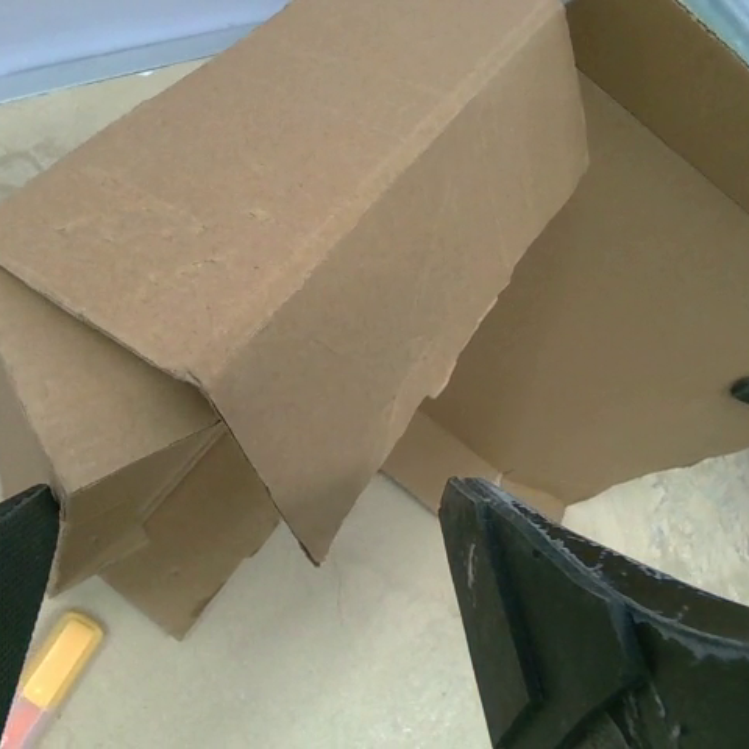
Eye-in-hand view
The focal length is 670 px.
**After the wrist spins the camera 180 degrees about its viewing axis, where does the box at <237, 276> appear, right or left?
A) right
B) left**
A)

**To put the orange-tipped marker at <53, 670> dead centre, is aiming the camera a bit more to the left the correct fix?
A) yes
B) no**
A)

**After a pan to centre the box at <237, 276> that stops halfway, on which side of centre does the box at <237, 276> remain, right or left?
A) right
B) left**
B)

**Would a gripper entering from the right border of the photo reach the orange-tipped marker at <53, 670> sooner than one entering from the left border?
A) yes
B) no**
B)

